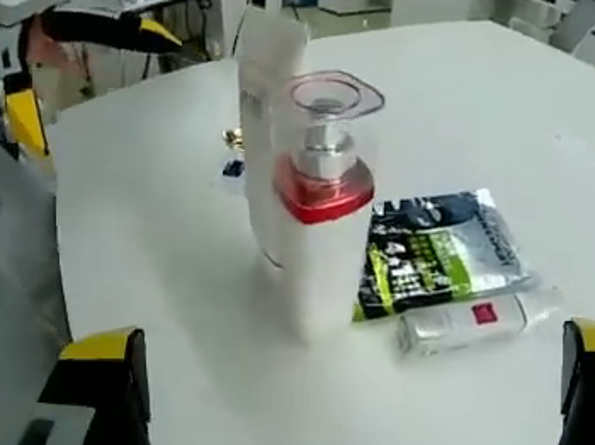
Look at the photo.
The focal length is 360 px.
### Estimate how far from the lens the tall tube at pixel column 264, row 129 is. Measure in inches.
6.7 in, roughly.

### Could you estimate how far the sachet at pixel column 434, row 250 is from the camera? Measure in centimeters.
It's about 27.3 cm away.

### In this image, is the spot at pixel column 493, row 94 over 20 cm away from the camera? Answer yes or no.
yes

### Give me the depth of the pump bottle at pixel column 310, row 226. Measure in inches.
Maybe 5.7 in.

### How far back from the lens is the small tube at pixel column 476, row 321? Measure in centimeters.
It's roughly 19.9 cm from the lens.

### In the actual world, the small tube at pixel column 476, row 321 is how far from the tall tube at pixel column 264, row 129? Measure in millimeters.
Just about 170 mm.

